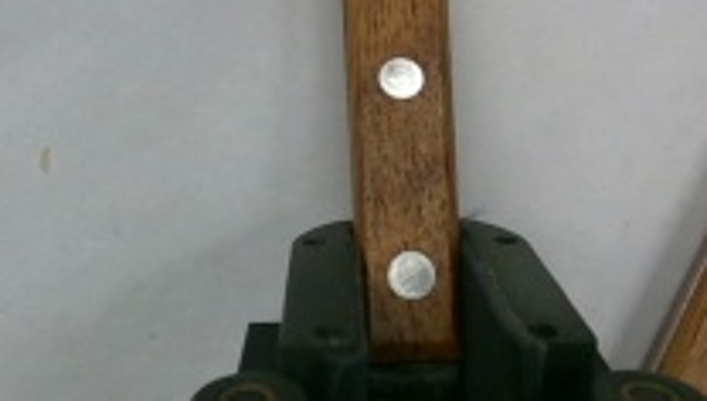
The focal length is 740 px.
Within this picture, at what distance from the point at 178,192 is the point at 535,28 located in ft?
0.205

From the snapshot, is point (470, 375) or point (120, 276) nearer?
point (470, 375)

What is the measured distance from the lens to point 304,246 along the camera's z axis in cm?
8.9

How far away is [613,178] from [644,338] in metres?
0.025

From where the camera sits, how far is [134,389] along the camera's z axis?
10.9cm

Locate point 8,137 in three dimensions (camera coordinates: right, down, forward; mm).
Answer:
(-54, -10, 115)

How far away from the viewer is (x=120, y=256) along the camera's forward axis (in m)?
0.112

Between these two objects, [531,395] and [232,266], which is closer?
[531,395]

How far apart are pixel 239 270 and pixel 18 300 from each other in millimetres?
34

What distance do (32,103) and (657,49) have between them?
0.328 feet

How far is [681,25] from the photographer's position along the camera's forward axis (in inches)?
4.78

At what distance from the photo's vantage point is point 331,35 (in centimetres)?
11.9

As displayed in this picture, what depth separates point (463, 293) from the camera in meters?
0.085

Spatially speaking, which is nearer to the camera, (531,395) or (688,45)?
(531,395)

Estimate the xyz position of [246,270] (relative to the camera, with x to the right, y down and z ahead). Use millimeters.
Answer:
(-16, 11, 112)

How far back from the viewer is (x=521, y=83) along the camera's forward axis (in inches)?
4.68

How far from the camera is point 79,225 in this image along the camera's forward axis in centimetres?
11.3
